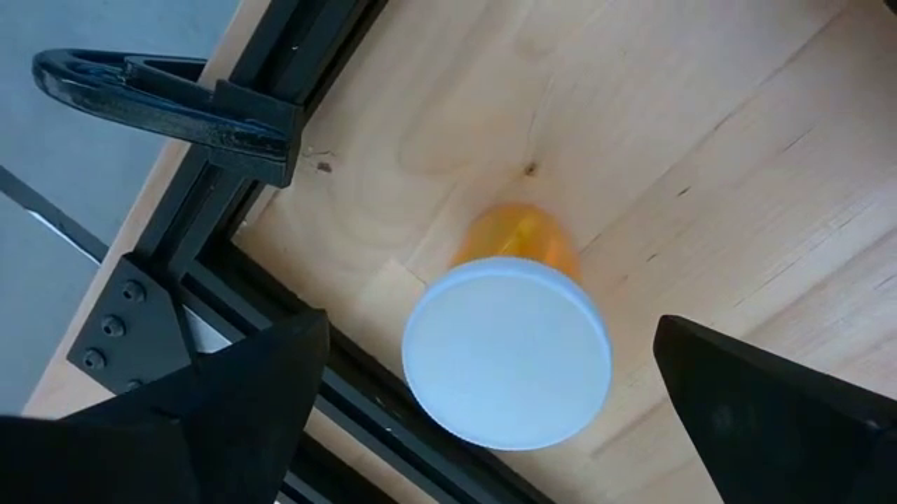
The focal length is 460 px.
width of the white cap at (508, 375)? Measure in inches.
The width across the white cap at (508, 375) works out to 1.7 in.
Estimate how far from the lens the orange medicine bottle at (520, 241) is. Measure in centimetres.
From the lens, the orange medicine bottle at (520, 241) is about 13.8 cm away.
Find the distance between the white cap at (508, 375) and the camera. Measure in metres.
In this image, the depth of the white cap at (508, 375) is roughly 0.096 m.
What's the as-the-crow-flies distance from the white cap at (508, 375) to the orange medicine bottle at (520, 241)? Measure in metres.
The distance of the white cap at (508, 375) from the orange medicine bottle at (520, 241) is about 0.052 m.
